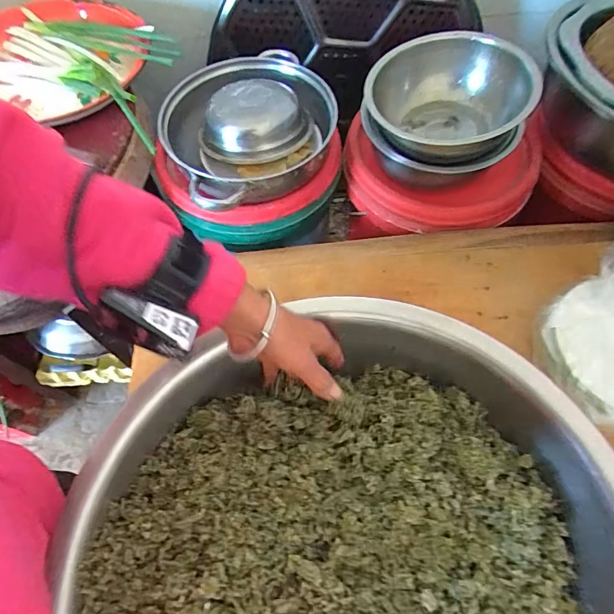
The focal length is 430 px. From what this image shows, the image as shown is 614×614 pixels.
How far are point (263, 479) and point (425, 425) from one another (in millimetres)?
164

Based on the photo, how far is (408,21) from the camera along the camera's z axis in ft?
2.629

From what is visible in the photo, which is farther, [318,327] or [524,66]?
[524,66]

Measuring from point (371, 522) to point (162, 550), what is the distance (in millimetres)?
182

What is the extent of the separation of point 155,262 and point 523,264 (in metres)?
0.509

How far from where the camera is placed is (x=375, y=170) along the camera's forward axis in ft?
2.127

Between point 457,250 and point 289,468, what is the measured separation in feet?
1.301

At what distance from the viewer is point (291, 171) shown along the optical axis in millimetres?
589

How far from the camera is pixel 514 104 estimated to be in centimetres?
57.1

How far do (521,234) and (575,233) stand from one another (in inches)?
3.22

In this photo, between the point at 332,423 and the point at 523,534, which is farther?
the point at 332,423

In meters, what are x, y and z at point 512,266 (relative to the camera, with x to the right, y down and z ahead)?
(0.290, -0.057, 0.601)

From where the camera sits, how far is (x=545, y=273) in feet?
1.943

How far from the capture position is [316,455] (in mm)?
406

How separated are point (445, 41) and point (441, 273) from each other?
335mm

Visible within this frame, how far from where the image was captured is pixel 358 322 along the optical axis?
1.462ft

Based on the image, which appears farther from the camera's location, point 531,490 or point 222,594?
point 531,490

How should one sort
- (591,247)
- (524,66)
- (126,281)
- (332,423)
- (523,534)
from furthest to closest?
(591,247) > (524,66) > (332,423) > (523,534) > (126,281)

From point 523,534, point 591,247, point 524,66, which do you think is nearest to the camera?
point 523,534

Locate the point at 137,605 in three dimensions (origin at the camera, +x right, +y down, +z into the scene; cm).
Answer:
(-13.9, 24.3, 34.7)

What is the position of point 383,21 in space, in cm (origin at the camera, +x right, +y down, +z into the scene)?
(14.4, -53.9, 80.4)

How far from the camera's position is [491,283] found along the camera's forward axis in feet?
1.940

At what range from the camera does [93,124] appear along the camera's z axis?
2.166 ft
